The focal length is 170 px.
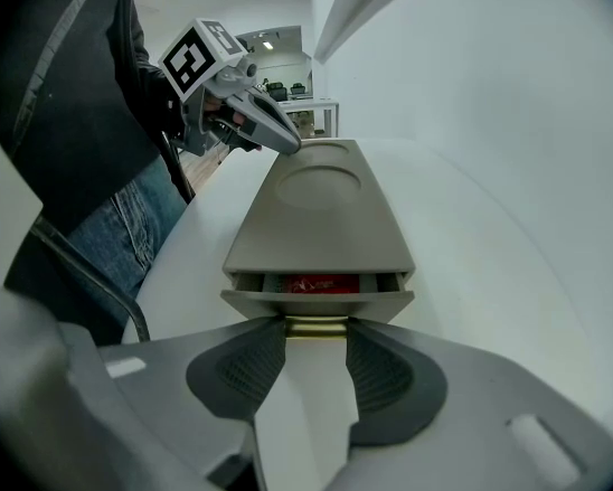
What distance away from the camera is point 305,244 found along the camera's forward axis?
120 millimetres

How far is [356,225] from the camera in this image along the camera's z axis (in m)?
0.113

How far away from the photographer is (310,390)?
0.106 meters

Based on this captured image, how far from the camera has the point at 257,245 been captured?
4.82 inches

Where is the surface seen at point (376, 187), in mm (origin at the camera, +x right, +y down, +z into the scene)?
(65, -54, 144)

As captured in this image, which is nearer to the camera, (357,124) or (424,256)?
(424,256)

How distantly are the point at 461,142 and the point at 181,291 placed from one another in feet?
1.971

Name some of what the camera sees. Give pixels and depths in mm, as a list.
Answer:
- red packet (320, 285): 117 mm
- low beige box (318, 222): 119 mm

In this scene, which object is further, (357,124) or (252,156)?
(357,124)

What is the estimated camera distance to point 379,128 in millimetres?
705

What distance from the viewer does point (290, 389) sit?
0.354 feet

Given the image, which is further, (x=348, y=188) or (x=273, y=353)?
(x=348, y=188)

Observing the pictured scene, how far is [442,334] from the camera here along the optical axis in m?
0.113

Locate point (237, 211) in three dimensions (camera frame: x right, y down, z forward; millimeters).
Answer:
(-106, -51, 249)

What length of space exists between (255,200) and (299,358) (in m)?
0.135

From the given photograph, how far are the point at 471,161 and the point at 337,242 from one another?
42.8 cm

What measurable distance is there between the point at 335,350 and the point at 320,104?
2.165 m

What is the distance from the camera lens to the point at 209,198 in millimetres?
285
